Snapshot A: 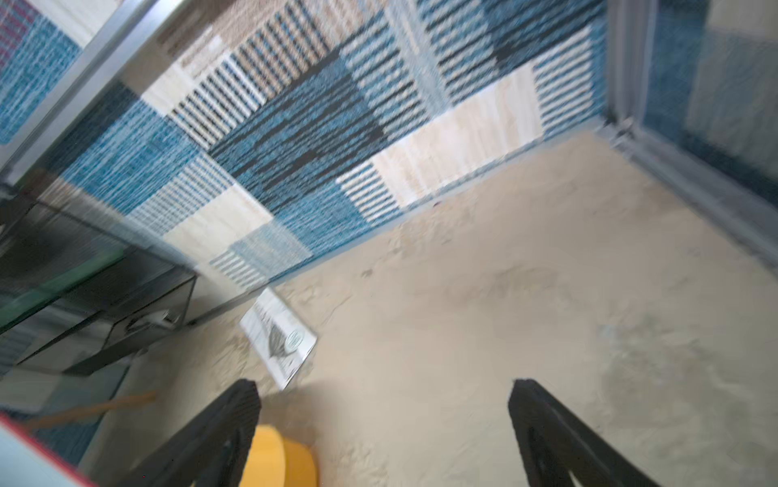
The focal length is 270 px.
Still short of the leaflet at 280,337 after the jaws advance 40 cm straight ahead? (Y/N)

N.

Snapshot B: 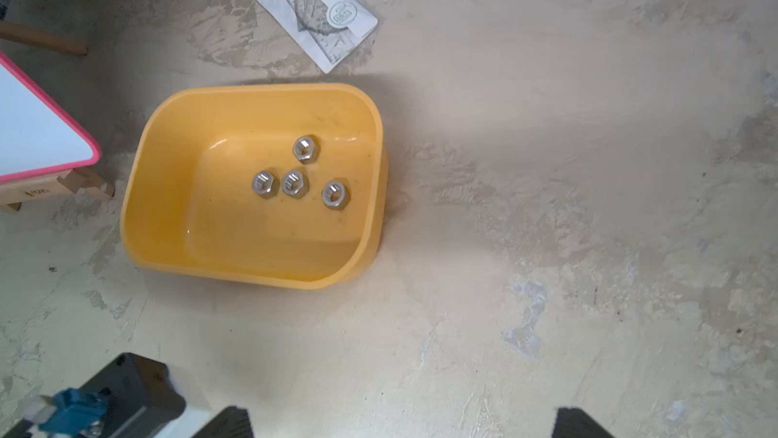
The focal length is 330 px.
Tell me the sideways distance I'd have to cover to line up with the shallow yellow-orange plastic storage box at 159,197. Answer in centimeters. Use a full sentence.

The horizontal offset in the image from the tool tip to the shallow yellow-orange plastic storage box at 159,197 is 25.2 cm left.

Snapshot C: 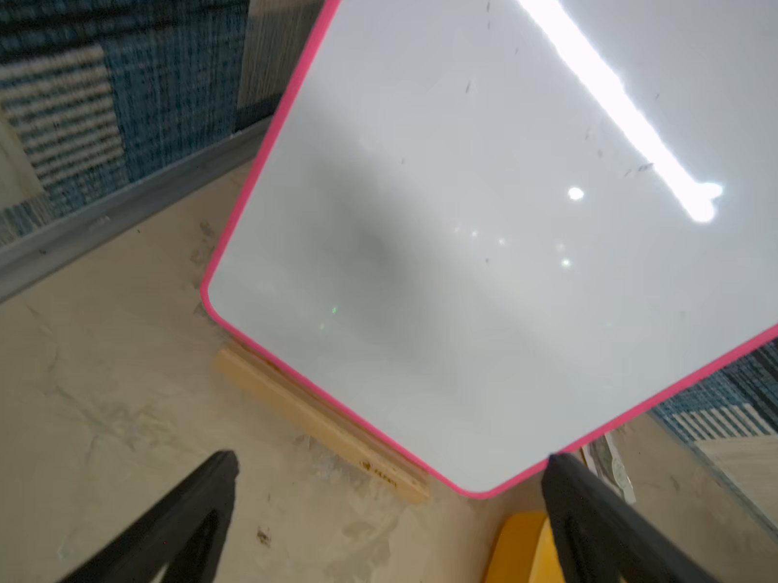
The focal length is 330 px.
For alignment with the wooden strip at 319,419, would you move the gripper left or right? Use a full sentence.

The wooden strip at 319,419 is positioned to the gripper's left.

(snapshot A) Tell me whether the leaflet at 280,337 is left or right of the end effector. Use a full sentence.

Horizontally, the leaflet at 280,337 is offset from the gripper to the left.

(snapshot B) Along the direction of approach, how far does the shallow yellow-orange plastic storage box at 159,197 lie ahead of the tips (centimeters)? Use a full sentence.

Moving straight along its axis, the tool tip reaches the level of the shallow yellow-orange plastic storage box at 159,197 after 25.4 cm.

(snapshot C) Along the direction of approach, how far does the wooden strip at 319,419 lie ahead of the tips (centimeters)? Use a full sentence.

The gripper's remaining advance to be level with the wooden strip at 319,419 is 11.0 cm.

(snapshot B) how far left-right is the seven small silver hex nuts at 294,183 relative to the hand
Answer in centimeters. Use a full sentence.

To be in line with the seven small silver hex nuts at 294,183, the fingertips should slide 11.6 cm left.

